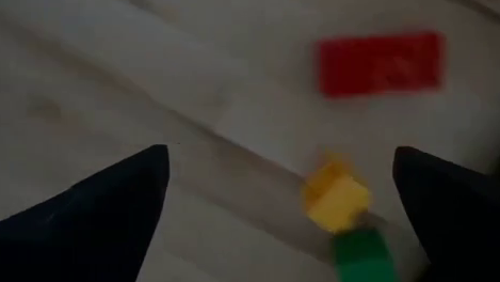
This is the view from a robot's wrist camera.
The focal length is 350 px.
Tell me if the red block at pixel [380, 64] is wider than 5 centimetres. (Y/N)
N

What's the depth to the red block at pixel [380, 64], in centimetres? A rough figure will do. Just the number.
19

